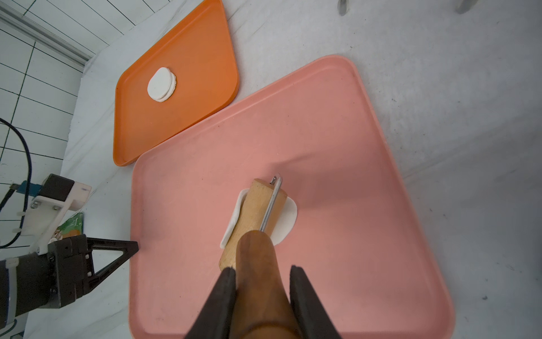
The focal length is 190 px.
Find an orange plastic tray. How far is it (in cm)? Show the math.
Position in the image: (194, 50)
Opposite edges: (113, 142), (230, 39)
Size in pixels = sqrt((230 - 113)**2 + (142 - 39)**2) = 156 px
Actual size ~ 29.7 cm
Depth = focal length * actual size / size in pixels = 190 * 29.7 / 156 = 36.2 cm
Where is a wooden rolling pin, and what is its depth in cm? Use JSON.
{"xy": [258, 195], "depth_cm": 17.2}
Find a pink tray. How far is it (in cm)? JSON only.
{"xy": [303, 130], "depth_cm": 22.0}
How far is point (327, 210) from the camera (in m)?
0.192
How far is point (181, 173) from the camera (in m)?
0.292
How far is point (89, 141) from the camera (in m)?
0.453
